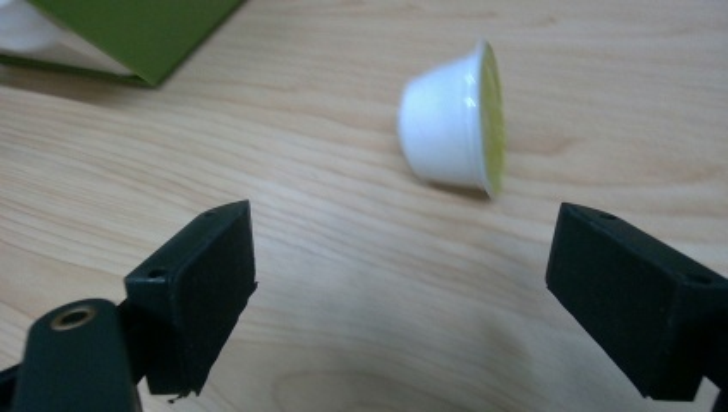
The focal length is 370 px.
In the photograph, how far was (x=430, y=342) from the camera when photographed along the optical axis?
0.378ft

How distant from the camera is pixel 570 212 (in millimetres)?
88

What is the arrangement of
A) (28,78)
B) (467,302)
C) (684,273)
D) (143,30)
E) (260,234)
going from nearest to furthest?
(684,273), (467,302), (260,234), (143,30), (28,78)

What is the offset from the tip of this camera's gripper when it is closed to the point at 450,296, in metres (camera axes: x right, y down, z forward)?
(0.020, 0.023, 0.011)

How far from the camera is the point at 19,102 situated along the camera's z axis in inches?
8.34

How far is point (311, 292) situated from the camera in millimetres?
129

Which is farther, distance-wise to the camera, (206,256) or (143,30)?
(143,30)

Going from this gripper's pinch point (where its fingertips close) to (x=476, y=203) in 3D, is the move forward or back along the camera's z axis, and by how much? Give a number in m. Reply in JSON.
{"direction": "forward", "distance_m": 0.032}

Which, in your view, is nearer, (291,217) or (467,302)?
(467,302)

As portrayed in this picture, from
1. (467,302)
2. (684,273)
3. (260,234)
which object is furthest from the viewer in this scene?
(260,234)

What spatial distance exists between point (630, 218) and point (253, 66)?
197mm

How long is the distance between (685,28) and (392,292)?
0.702 ft

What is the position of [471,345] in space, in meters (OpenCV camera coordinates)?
(0.033, 0.043, 0.114)

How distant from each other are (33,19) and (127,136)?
5.6 centimetres

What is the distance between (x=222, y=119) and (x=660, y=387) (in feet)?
0.62

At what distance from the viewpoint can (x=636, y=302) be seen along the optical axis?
0.229 feet

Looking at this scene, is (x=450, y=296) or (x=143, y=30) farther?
(x=143, y=30)

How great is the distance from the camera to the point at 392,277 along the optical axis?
129 millimetres

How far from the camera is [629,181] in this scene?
0.472ft

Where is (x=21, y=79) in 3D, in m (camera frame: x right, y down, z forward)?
(-0.208, -0.076, 0.226)

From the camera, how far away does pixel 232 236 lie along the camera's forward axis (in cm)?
8.2

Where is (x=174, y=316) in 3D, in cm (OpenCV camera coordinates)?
(-3.2, 1.9, 6.2)

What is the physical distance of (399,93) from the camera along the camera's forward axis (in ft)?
0.61

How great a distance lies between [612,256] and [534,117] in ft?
0.36

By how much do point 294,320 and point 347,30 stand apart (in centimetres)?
17.7

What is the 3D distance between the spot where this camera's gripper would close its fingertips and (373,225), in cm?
3.0

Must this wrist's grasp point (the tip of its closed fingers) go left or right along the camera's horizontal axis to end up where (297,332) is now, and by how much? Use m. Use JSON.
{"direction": "left", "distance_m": 0.030}
